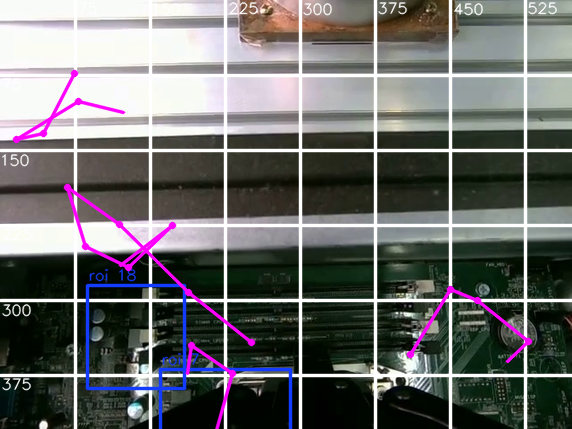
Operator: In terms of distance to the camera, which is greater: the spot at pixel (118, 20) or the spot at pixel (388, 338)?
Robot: spot at pixel (118, 20)
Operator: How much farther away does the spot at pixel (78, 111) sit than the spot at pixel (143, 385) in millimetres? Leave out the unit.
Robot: 60
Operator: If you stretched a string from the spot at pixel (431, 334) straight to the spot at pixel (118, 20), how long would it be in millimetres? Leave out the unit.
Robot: 298
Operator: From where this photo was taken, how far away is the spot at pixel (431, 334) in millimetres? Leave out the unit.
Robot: 180
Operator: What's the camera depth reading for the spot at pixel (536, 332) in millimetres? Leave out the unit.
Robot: 191
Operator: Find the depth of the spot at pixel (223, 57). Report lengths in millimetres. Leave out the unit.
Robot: 253
